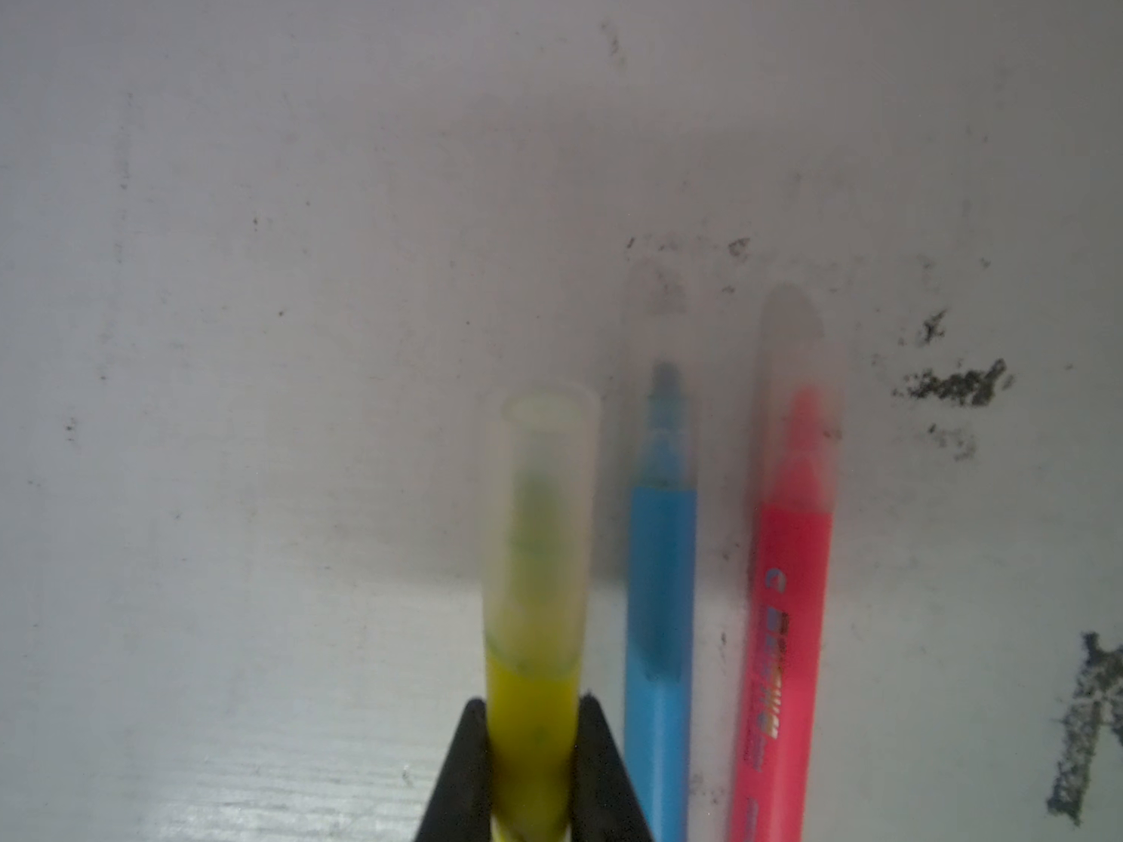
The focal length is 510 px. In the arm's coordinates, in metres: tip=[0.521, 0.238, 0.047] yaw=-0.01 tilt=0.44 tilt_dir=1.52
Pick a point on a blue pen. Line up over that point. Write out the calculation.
Blue pen: pixel (660, 583)
Where the gripper would land: (526, 722)
Error right in the image ≈ 0.030 m
Error up in the image ≈ 0.018 m
Image right, in the arm's axes = (cos(yaw), sin(yaw)) = (cos(-0.01), sin(-0.01)) = (1.000, -0.010)
Image up, in the arm's axes = (-sin(yaw), cos(yaw)) = (0.010, 1.000)
Move = error right × image right + error up × image up = 0.030 × (1.000, -0.010) + 0.018 × (0.010, 1.000) = (0.030, 0.018) m
Goal = tip + move = (0.521, 0.238) + (0.030, 0.018) = (0.551, 0.256) m
Length of the move = √(0.030² + 0.018²) = 0.035 m
Lined up before moving (within 0.02 m)? 0.035 ≥ 0.02, so no
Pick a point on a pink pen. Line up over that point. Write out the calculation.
Pink pen: pixel (786, 614)
Where the gripper would land: (526, 722)
Error right in the image ≈ 0.059 m
Error up in the image ≈ 0.012 m
Image right, in the arm's axes = (cos(yaw), sin(yaw)) = (cos(-0.01), sin(-0.01)) = (1.000, -0.010)
Image up, in the arm's axes = (-sin(yaw), cos(yaw)) = (0.010, 1.000)
Move = error right × image right + error up × image up = 0.059 × (1.000, -0.010) + 0.012 × (0.010, 1.000) = (0.059, 0.011) m
Goal = tip + move = (0.521, 0.238) + (0.059, 0.011) = (0.580, 0.249) m
Length of the move = √(0.059² + 0.011²) = 0.060 m
Lined up before moving (within 0.02 m)? 0.060 ≥ 0.02, so no
